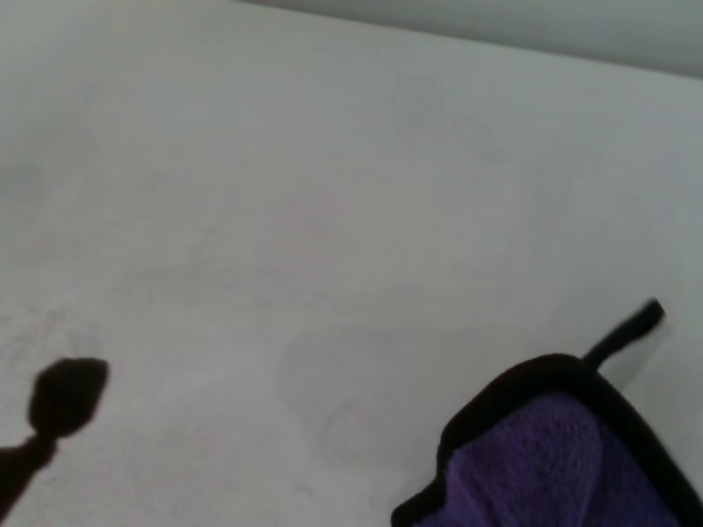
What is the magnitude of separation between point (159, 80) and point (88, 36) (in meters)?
0.101

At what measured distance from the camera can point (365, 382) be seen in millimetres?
299

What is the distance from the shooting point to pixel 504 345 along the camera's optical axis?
0.299 meters

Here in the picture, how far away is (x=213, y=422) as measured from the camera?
29.9cm

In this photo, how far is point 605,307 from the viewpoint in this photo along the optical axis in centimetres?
30.1

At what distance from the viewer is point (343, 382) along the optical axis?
300 mm

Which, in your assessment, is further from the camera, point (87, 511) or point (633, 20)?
point (633, 20)

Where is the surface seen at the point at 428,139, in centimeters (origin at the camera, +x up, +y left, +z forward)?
(7.2, -4.0, 38.0)

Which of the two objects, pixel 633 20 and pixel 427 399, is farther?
pixel 633 20

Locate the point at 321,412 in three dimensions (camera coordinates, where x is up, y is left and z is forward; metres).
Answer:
(-0.065, 0.017, 0.293)

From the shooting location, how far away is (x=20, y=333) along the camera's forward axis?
0.351 meters

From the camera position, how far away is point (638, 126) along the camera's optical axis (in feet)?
1.184

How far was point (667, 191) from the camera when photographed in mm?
333

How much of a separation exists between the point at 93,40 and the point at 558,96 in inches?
13.66

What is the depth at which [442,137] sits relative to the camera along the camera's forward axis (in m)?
0.380

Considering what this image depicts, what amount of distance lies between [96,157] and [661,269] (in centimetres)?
33.3

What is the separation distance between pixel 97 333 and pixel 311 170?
0.472 ft

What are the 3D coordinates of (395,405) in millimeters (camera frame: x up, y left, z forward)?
(-61, -16, 290)

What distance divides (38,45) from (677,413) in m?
0.511

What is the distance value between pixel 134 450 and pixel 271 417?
63 mm
